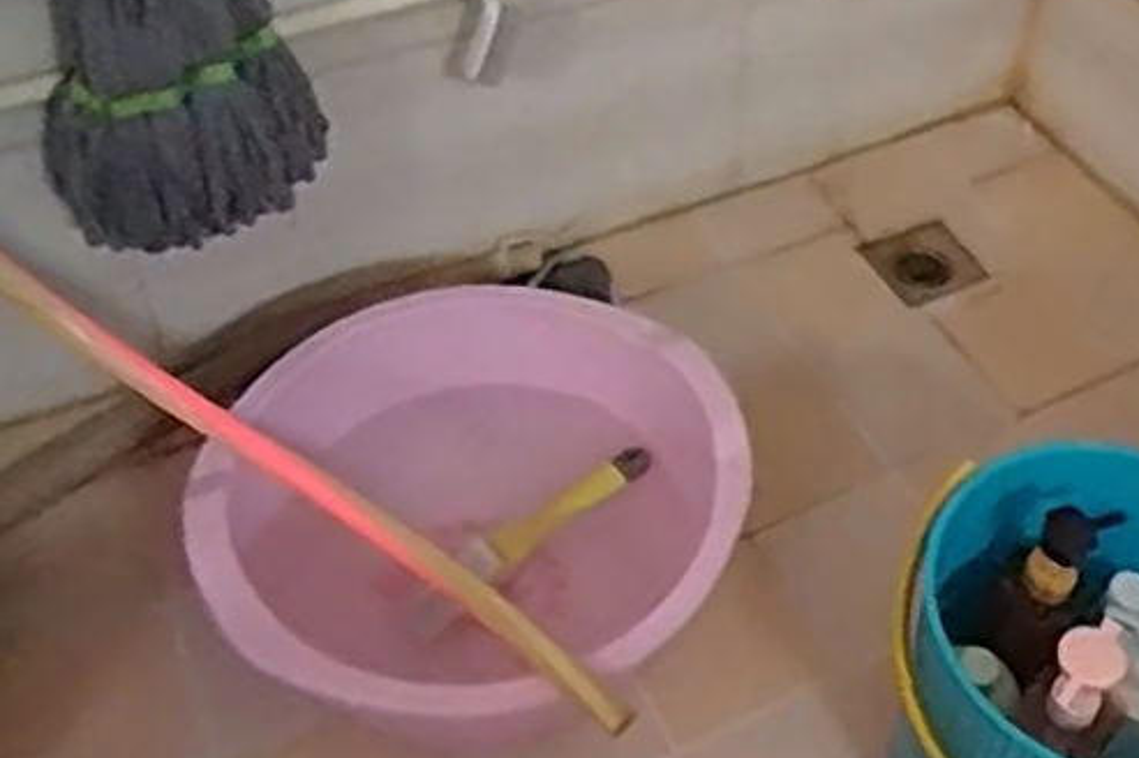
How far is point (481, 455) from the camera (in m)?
1.008
